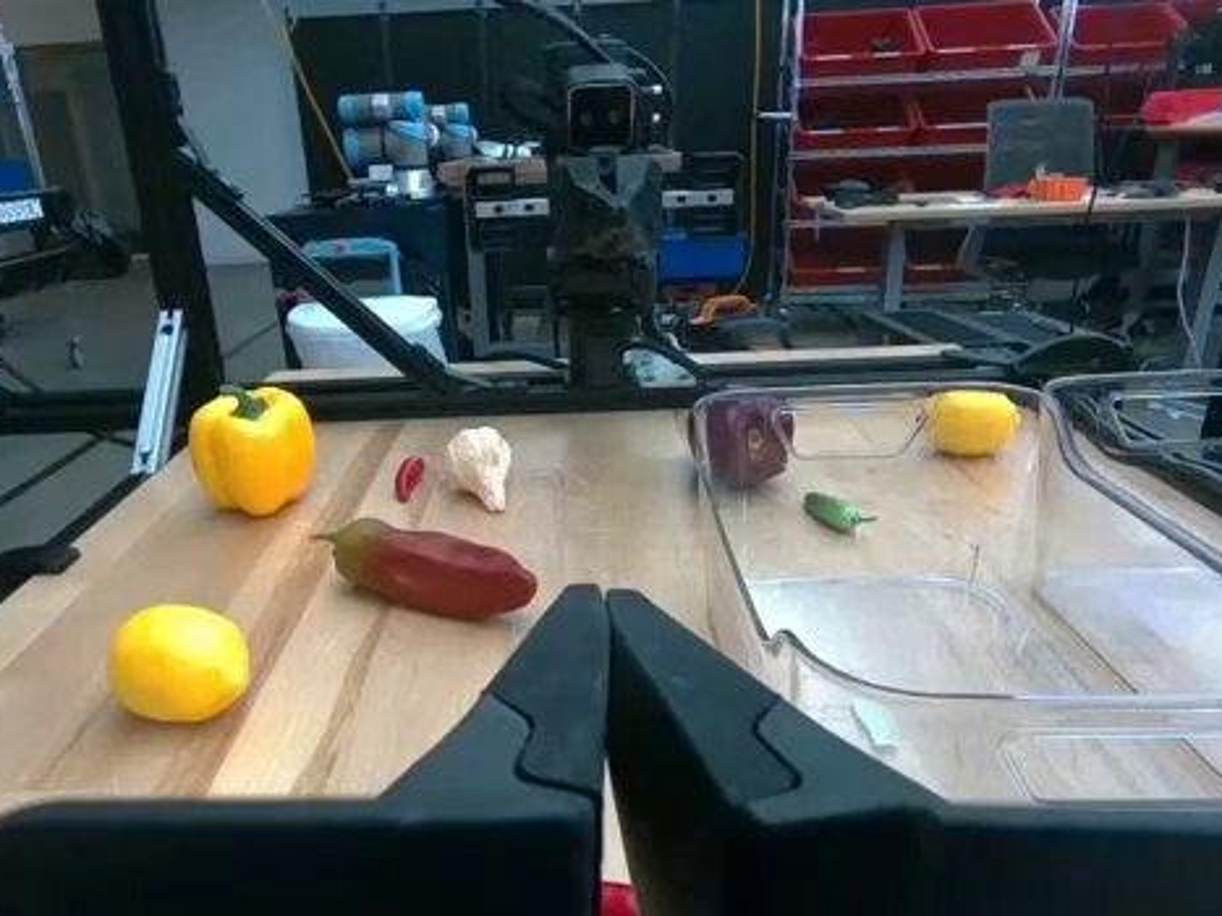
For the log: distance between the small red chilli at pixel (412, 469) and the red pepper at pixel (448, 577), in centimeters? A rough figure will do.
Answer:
approximately 20 centimeters
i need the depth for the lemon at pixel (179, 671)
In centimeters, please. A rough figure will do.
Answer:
approximately 36 centimeters
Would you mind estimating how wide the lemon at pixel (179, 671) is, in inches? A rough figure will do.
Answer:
approximately 2 inches
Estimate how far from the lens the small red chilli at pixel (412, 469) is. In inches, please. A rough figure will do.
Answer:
approximately 25 inches
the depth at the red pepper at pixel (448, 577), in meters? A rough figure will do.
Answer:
approximately 0.44 meters
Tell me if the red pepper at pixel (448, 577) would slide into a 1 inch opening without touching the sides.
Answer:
no
